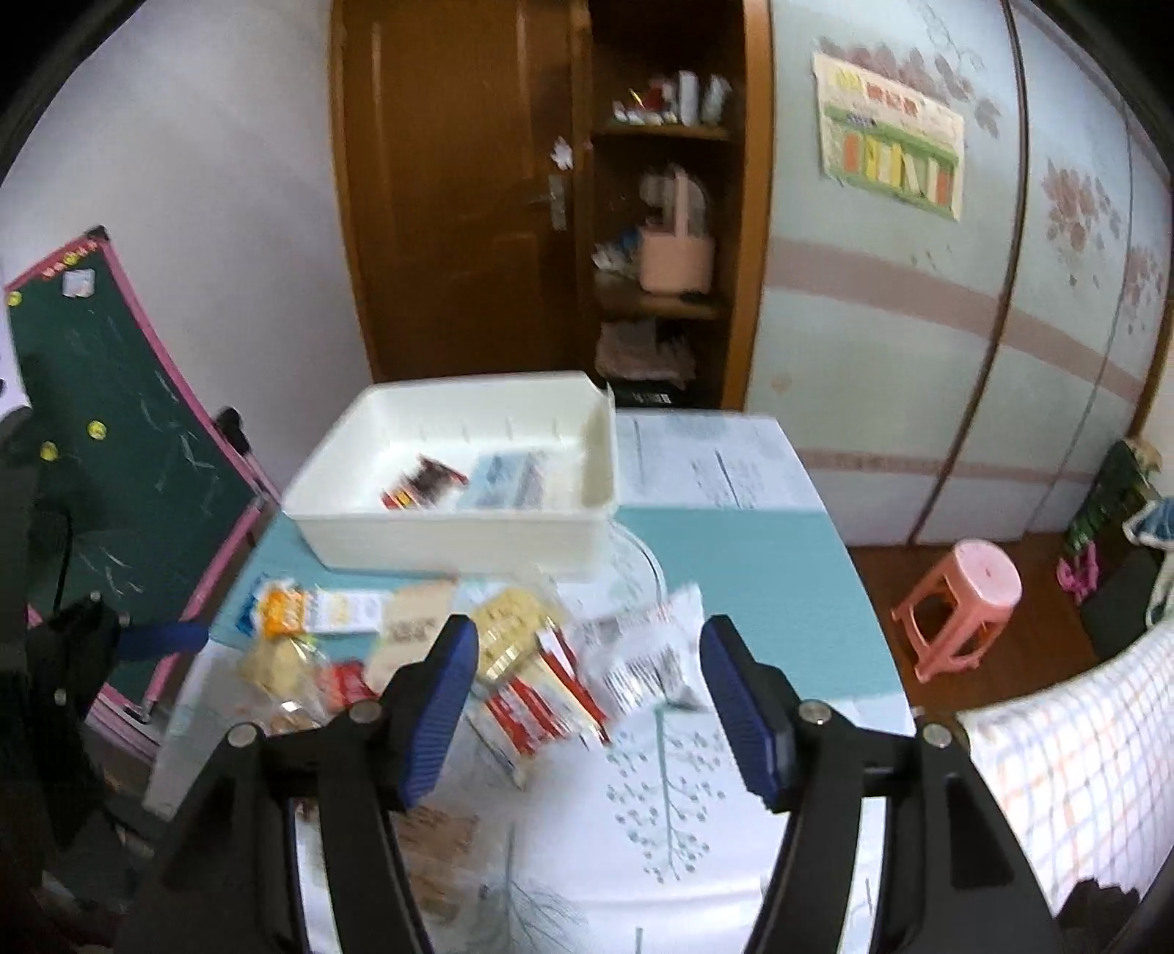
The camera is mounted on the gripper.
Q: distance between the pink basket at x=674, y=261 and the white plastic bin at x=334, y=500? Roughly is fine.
~893 mm
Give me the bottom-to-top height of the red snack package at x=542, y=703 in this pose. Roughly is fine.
~30 mm
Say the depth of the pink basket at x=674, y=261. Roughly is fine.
~931 mm
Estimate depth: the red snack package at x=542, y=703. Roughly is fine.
~281 mm
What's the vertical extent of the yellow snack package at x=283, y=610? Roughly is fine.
~48 mm
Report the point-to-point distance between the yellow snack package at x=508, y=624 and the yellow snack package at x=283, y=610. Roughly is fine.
~201 mm
